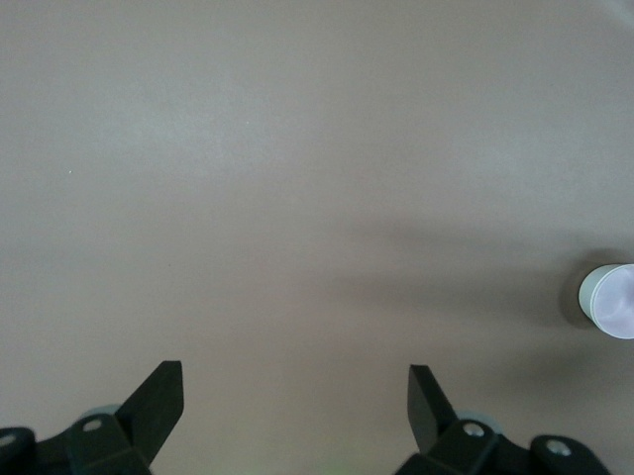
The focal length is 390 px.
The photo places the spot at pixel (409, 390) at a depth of 15.2 centimeters.
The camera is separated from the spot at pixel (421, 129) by 59.1 centimeters.
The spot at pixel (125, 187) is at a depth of 59.6 centimeters.
